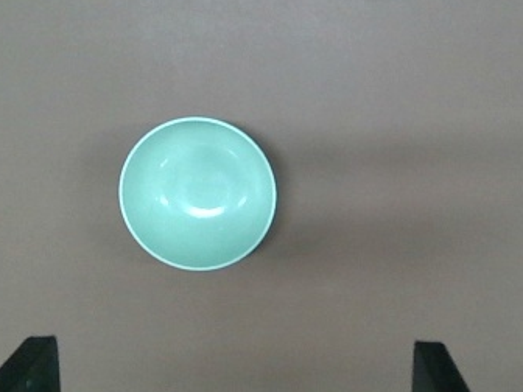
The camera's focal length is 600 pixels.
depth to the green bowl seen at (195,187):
56.2 cm
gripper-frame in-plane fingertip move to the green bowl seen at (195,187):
left 6.5 cm, down 3.5 cm
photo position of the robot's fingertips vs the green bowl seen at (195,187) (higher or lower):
lower
